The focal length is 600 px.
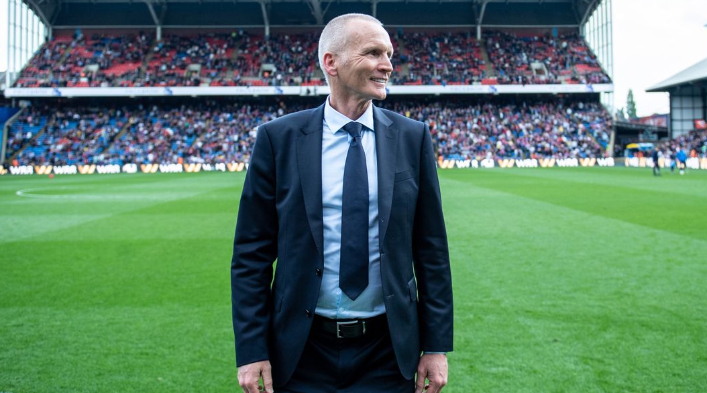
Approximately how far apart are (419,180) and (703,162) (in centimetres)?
4364

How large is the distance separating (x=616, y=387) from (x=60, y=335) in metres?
4.98

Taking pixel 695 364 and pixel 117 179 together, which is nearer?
pixel 695 364

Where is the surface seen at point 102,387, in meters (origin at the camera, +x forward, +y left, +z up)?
(4.57, 1.89, -1.44)

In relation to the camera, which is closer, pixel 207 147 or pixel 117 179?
pixel 117 179

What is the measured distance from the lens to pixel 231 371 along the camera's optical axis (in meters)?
4.93

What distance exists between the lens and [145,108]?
52313mm

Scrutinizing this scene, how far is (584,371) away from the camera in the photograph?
4.71m

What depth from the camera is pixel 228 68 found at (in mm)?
51865

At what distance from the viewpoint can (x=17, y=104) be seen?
52783 mm

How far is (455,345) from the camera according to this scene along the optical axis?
17.8 ft

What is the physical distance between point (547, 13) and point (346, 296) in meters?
59.2

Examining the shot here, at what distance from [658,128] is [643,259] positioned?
5257 cm

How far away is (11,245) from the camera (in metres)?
11.2

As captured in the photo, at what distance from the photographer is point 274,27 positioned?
5501 centimetres

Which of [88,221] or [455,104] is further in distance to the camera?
[455,104]

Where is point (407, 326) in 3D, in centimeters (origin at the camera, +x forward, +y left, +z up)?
(240, -22, -52)

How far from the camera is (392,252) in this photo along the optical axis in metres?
2.39

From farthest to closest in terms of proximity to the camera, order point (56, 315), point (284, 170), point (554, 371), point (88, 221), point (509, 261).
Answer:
point (88, 221)
point (509, 261)
point (56, 315)
point (554, 371)
point (284, 170)

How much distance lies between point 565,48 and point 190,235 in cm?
5005

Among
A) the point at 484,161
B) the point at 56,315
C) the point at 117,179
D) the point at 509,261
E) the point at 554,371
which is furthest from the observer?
the point at 484,161

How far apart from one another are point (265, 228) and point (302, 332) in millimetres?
449

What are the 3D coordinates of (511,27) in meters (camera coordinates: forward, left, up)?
(56.32, -14.89, 15.96)
